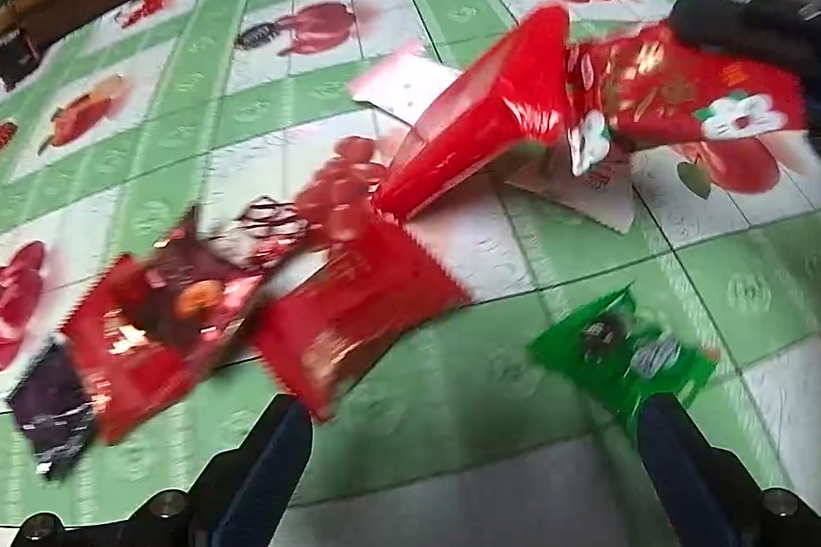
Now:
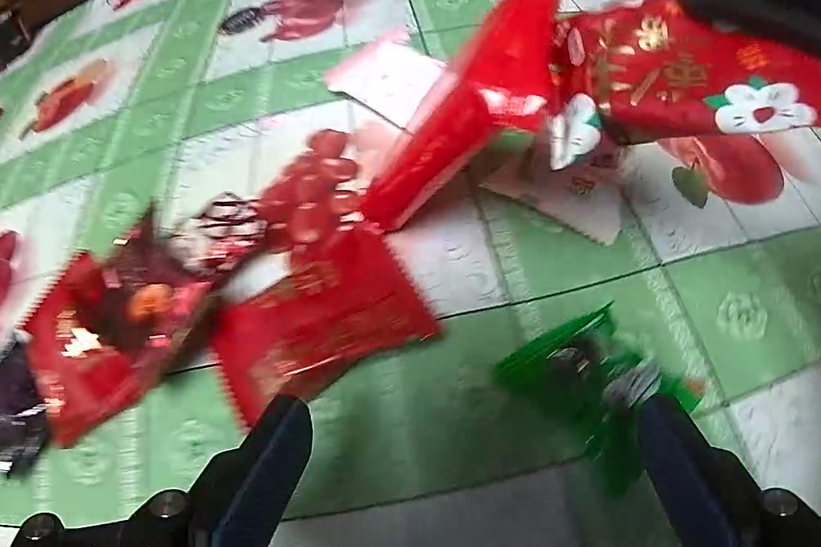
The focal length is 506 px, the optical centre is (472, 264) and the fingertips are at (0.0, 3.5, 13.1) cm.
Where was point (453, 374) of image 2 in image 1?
[490, 353]
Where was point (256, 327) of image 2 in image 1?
[302, 318]
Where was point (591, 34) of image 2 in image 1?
[599, 60]
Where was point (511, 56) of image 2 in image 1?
[529, 78]
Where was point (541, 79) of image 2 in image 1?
[558, 98]
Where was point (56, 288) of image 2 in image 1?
[96, 290]
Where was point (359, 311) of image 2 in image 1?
[398, 299]
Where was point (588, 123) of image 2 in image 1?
[600, 135]
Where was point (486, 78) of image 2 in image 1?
[511, 99]
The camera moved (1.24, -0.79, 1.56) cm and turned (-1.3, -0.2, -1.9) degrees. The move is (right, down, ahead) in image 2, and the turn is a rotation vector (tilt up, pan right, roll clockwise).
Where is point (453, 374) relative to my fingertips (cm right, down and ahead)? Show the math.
Match in image 1: (490, 353)
Lens distortion: small
Without the rotation = (490, 353) rotated by (1.3, 0.2, 1.9) degrees = (489, 342)
Parallax in x = 489 − 453 = 36 px
Pixels from centre = 489 − 472 = 17 px
Depth = (focal length × move right − pixels from centre × move ahead) ÷ parallax = (506 × 1.24 − 17 × 1.56) ÷ 36 = (627.44 − 26.52) ÷ 36 = 600.92 ÷ 36 = 16.7 cm
Right of the camera = (x − centre x) × depth ÷ focal length = (453 − 472) × 16.7 ÷ 506 = -0.6 cm
Down from the camera = (y − centre y) × depth ÷ focal length = (374 − 264) × 16.7 ÷ 506 = 3.6 cm
From the fingertips = (right, down, depth) − fingertips = (-0.6, 3.6, 16.7) − (0.0, 3.5, 13.1) = (-0.6, 0.1, 3.6) cm
Is that point where the fingertips would close? no
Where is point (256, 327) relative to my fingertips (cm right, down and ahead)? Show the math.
Match in image 1: (302, 318)
Lens distortion: too large to triangulate
Depth ≈ 15.2 cm
Right of the camera ≈ -7.0 cm
Down from the camera ≈ 2.0 cm
From the fingertips = (right, down, depth) − fingertips = (-7.0, 2.0, 15.2) − (0.0, 3.5, 13.1) = (-7.0, -1.5, 2.1) cm
Is that point where the fingertips would close? no
